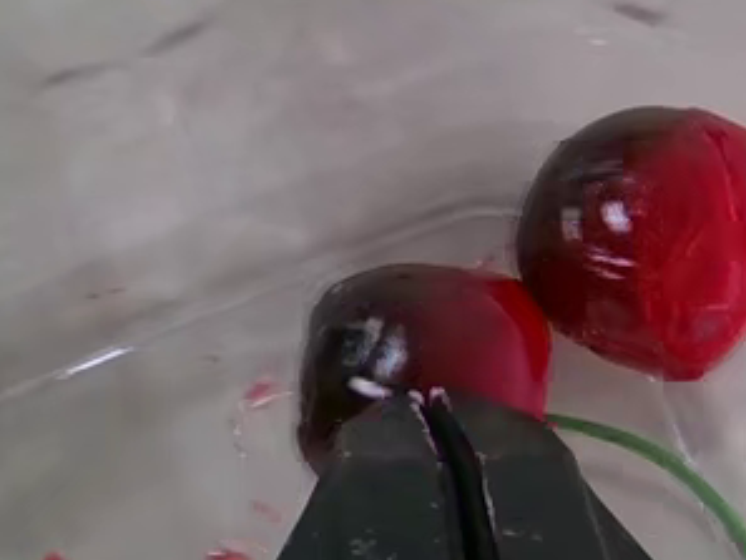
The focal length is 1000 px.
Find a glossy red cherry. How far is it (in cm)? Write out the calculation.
Location: (669, 217)
Edges: (593, 348), (720, 119)
Size in the image = √((720 - 593)² + (348 - 119)²) = 262 px
Real size ≈ 3.0 cm
Distance = focal length · real size / size in the image = 1000 · 3.0 / 262 = 11.5 cm
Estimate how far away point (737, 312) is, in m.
0.113
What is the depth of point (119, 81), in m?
0.134
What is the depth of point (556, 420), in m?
0.129
